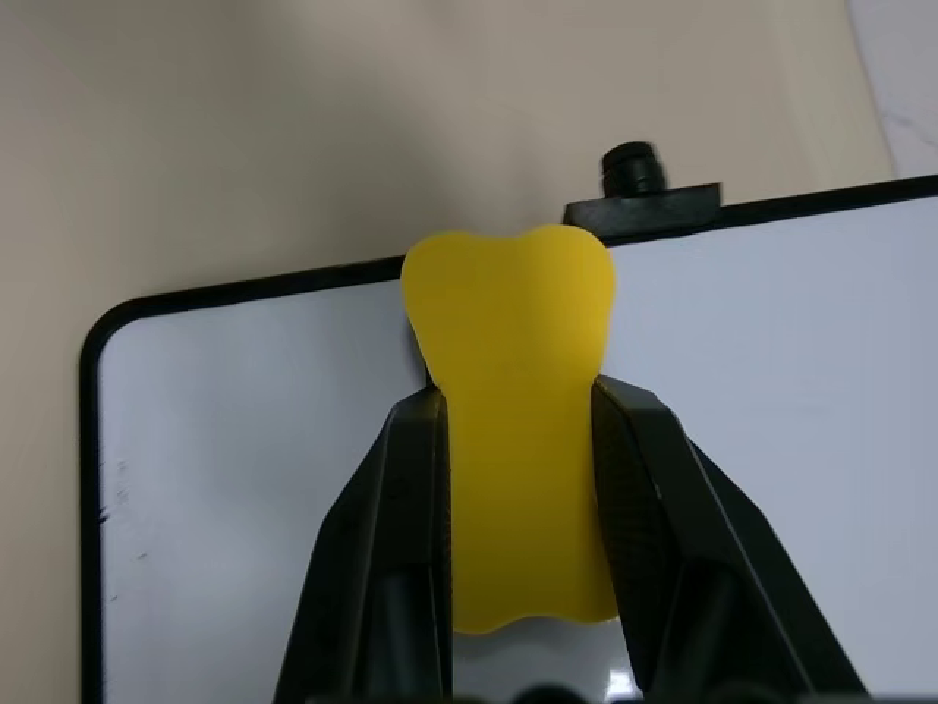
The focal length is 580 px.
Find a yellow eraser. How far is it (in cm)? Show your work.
Position in the image: (509, 311)
Endpoints: (505, 237), (528, 615)
Size in the image = √((528 - 505)² + (615 - 237)²) = 379 px
Actual size ≈ 6.1 cm
Distance = focal length × actual size / size in the image = 580 × 6.1 / 379 = 9.3 cm
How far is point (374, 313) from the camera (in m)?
0.110
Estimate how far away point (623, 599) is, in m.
0.078
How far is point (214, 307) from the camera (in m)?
0.108
